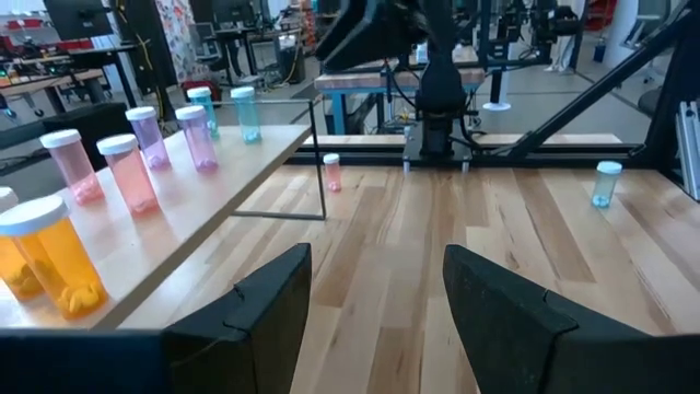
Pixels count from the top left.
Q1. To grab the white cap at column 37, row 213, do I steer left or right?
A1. Left

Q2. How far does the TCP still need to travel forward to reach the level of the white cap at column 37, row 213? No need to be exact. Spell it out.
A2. Six centimetres

